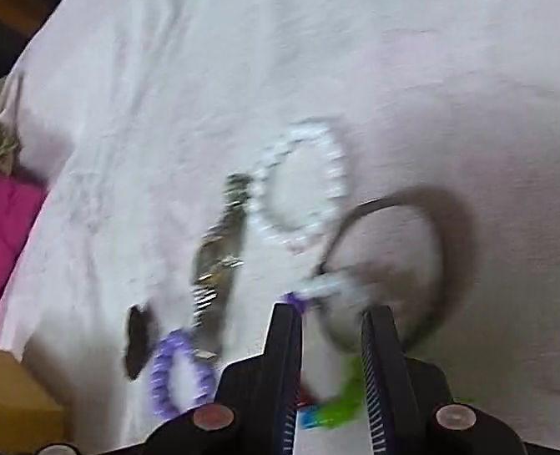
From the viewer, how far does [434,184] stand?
0.189 m

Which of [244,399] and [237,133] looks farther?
[237,133]

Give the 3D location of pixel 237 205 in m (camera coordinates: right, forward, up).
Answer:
(-0.023, 0.272, 0.011)

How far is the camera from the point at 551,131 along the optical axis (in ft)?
0.524

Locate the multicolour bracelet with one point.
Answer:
(340, 398)

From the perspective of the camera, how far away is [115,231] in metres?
0.393

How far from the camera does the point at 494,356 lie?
0.492ft

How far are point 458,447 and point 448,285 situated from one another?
0.104m

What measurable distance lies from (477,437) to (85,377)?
347 mm

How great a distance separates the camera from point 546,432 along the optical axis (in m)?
0.129

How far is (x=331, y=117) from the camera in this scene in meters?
0.242

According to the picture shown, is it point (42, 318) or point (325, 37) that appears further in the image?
point (42, 318)

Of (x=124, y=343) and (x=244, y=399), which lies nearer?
(x=244, y=399)

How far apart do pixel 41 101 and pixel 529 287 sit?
703 mm

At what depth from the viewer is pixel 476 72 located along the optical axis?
190mm

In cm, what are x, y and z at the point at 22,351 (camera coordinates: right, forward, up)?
(-27.6, 48.9, -13.6)

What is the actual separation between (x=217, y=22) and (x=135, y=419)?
315 mm

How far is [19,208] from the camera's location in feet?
2.132
